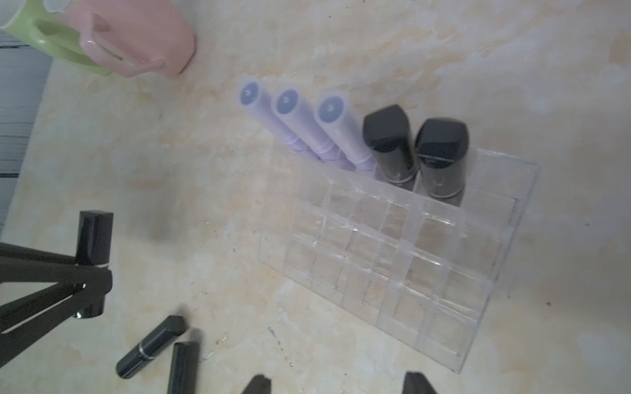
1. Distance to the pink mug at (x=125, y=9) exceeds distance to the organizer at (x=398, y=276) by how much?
8.7 centimetres
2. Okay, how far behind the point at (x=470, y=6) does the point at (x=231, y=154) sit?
8.1 centimetres
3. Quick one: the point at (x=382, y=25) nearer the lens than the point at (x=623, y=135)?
nope
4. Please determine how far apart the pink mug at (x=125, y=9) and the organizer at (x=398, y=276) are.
31.9 centimetres
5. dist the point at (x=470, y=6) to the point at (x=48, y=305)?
34.8 centimetres
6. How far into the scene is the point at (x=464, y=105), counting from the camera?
20.5 centimetres
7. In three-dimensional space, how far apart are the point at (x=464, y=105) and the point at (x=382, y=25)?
10.0 centimetres
